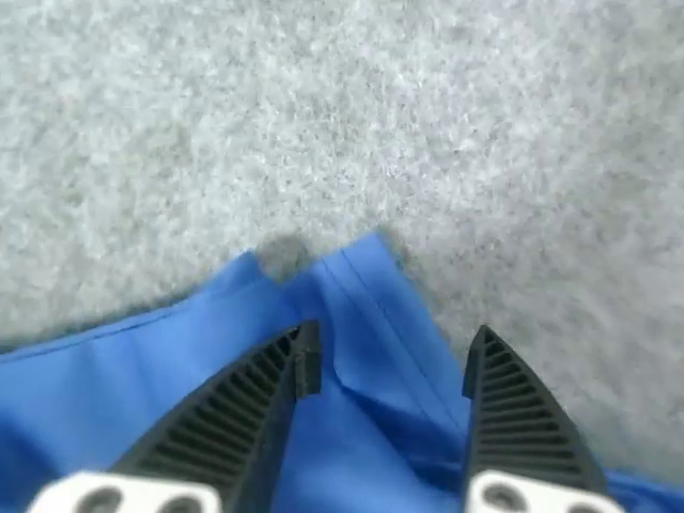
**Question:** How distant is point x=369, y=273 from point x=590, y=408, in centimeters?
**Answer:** 8 cm

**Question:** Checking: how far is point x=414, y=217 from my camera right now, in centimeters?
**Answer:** 14 cm

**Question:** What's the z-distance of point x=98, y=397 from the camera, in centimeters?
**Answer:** 13 cm

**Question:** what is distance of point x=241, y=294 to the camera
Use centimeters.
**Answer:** 13 cm

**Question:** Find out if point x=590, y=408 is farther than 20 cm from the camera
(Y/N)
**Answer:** N

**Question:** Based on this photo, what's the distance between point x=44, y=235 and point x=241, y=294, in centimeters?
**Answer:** 6 cm

